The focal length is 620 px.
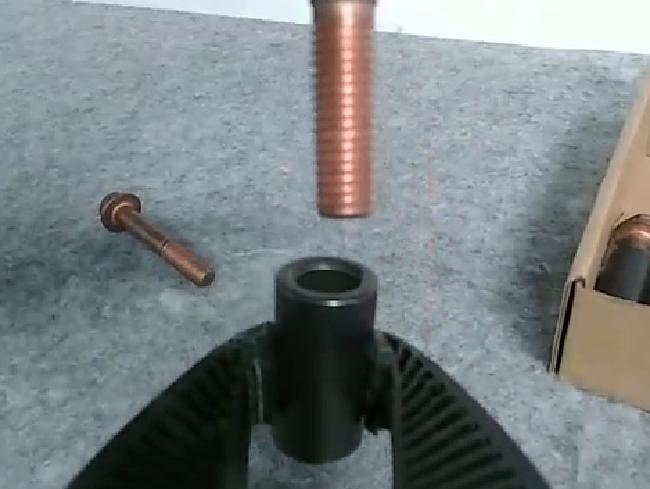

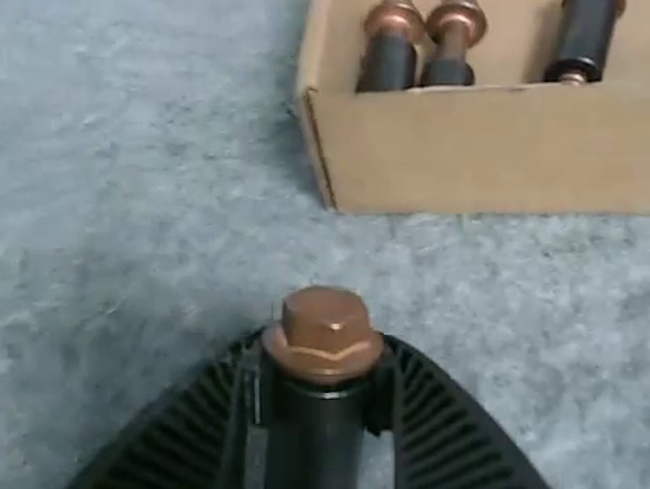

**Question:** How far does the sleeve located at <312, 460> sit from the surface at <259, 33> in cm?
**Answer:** 19.2 cm.

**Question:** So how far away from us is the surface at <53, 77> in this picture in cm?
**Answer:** 26.4 cm.

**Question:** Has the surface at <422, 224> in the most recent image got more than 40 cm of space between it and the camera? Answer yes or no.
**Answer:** No.

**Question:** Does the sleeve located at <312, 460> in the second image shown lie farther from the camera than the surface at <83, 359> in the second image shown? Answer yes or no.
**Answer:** No.

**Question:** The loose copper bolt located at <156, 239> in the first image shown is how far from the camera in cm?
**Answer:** 28.4 cm.

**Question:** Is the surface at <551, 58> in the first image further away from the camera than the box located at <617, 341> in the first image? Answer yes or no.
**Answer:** Yes.

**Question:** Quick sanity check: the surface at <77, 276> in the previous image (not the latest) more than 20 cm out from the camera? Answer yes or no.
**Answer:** Yes.

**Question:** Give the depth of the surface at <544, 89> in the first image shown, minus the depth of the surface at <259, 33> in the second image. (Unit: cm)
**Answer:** 10.7 cm.

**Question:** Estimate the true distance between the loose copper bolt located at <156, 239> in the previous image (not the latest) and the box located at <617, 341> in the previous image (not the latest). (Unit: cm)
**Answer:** 19.3 cm.

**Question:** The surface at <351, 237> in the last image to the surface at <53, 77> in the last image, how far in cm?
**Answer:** 15.6 cm.

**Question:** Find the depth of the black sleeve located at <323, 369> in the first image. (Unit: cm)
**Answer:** 11.4 cm.

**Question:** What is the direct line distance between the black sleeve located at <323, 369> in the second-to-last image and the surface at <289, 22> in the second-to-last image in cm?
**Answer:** 41.8 cm.

